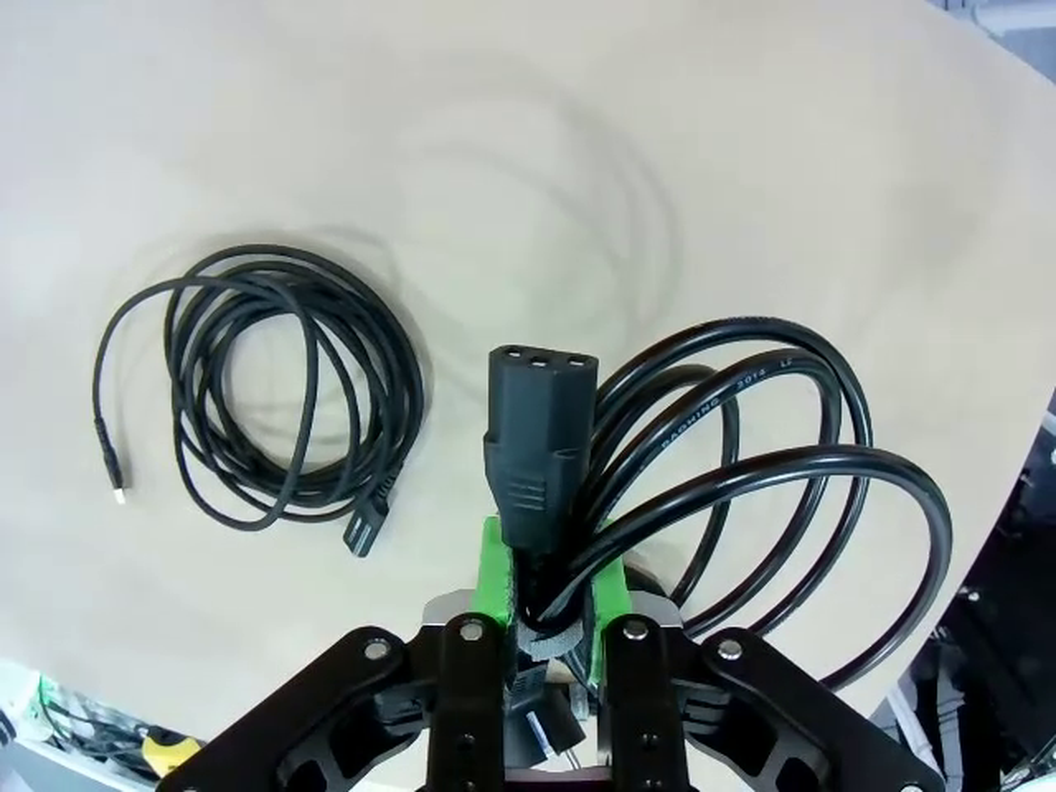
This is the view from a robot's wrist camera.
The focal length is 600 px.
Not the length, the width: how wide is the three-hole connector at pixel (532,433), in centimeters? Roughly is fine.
My estimate is 2 centimeters.

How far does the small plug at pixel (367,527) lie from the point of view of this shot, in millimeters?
Depth: 291 millimeters.

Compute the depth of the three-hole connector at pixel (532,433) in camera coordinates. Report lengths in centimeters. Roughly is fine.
It's roughly 12 centimeters from the lens.

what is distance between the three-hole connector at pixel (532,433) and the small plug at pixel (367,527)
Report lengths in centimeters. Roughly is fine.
About 20 centimeters.

